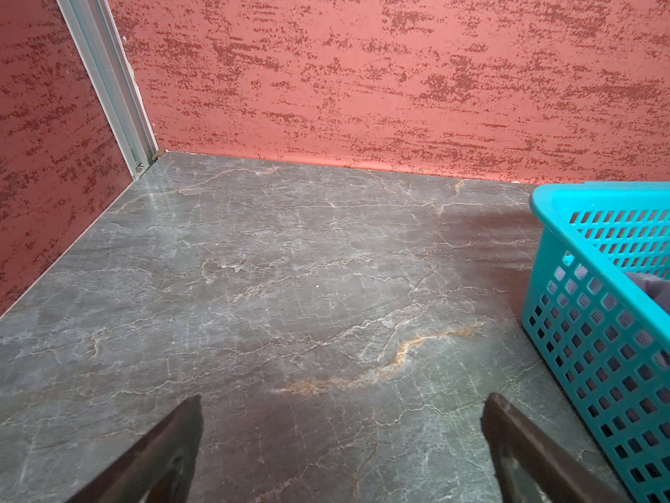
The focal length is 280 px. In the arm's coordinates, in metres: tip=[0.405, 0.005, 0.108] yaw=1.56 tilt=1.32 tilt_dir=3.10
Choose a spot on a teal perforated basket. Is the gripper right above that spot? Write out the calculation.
Teal perforated basket: pixel (656, 397)
Where the gripper would land: (326, 484)
Error right in the picture ~ 0.160 m
Error up in the picture ~ 0.020 m
Picture right, in the arm's axes = (cos(yaw), sin(yaw)) = (cos(1.56), sin(1.56)) = (0.011, 1.000)
Picture up, in the arm's axes = (-sin(yaw), cos(yaw)) = (-1.000, 0.011)
Move = error right * picture right + error up * picture up = 0.160 * (0.011, 1.000) + 0.020 * (-1.000, 0.011) = (-0.018, 0.160) m
New position = tip + move = (0.405, 0.005) + (-0.018, 0.160) = (0.387, 0.165) m
Distance to move = sqrt((-0.018)**2 + 0.160**2) = 0.161 m
Lined up (within 0.02 m)? 0.161 >= 0.02, so no
